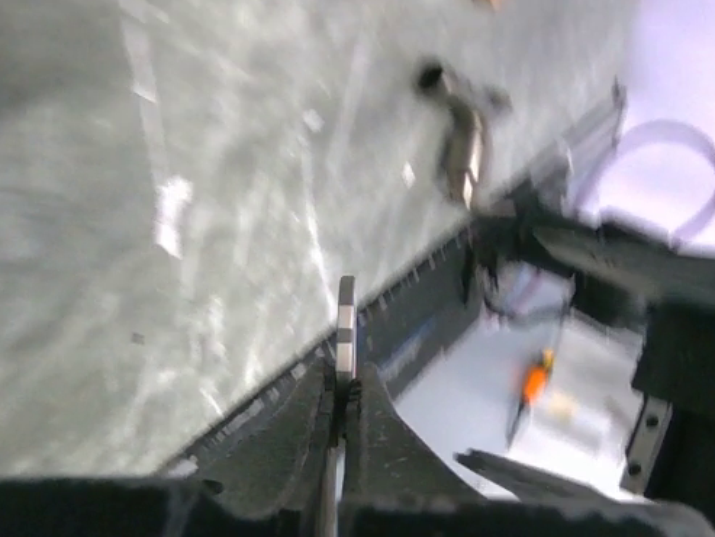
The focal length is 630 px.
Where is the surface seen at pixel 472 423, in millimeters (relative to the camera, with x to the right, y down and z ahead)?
(137, 184, 733)

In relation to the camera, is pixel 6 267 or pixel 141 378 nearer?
pixel 6 267

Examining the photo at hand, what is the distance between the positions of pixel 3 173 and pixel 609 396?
0.936 metres

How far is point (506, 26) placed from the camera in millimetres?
416

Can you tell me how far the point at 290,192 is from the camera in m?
0.296

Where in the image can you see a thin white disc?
(345, 317)

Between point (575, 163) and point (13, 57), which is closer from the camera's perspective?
point (13, 57)

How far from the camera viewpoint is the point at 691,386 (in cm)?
22.3

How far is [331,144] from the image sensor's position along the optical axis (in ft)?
1.008

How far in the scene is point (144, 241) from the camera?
23.5 cm

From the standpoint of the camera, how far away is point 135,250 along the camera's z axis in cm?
23.3

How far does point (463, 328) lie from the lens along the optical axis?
56.6 centimetres

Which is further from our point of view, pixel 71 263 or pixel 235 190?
pixel 235 190

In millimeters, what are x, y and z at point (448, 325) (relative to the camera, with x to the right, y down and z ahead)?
(78, 49, 529)

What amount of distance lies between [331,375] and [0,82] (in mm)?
125

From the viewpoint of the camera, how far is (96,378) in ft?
0.789

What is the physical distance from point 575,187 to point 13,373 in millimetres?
626

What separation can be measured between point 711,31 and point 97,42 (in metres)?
0.673
